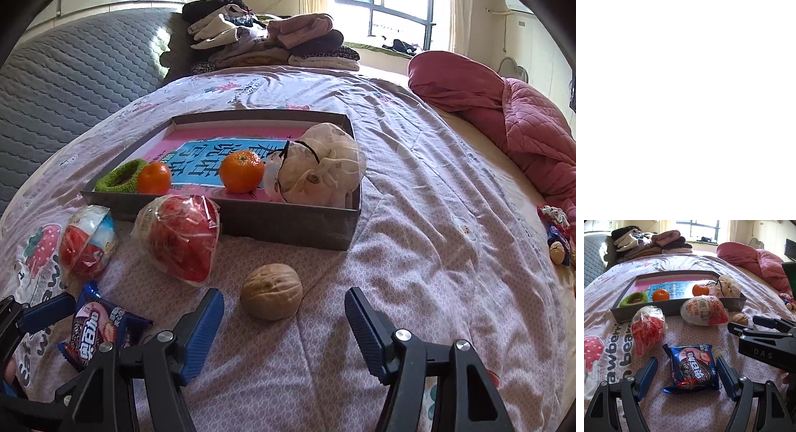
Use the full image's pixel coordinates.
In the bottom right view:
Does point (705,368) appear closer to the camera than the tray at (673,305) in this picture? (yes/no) yes
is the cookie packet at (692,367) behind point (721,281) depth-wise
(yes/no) no
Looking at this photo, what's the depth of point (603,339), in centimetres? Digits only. 14.0
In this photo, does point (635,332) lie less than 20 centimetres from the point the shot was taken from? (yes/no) yes
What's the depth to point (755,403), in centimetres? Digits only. 8.4
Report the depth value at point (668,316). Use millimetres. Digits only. 191
